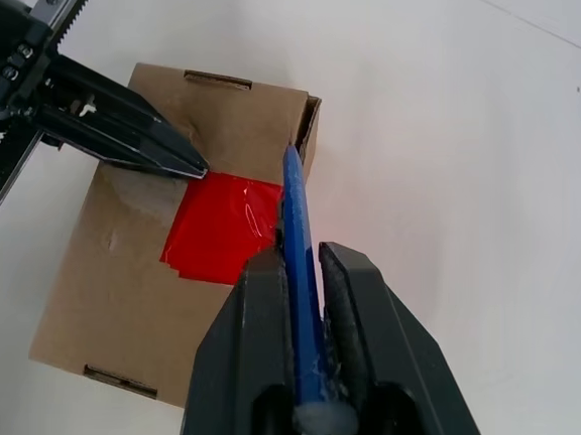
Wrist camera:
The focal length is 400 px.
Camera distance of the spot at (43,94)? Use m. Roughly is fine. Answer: 0.15
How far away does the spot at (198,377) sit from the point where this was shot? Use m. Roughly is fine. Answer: 0.06
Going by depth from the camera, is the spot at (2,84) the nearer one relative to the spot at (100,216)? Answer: Yes
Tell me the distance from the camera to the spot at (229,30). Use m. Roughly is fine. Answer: 0.27
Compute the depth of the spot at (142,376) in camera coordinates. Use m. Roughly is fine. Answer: 0.14
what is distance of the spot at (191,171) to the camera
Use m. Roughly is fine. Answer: 0.16
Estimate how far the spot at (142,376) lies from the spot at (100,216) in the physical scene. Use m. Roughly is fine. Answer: 0.07
